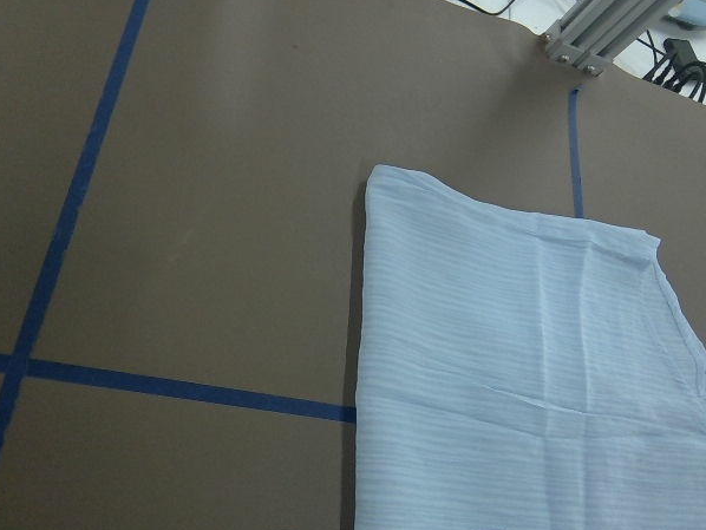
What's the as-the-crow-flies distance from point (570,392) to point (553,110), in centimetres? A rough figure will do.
About 27 centimeters, straight-line.
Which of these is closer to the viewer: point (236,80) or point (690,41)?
That would be point (236,80).
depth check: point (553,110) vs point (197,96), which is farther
Farther: point (553,110)
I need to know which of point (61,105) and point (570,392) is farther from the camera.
The more distant is point (570,392).
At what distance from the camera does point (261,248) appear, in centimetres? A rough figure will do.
It's 38 centimeters away.
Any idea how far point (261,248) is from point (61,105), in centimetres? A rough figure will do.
Around 16 centimeters.
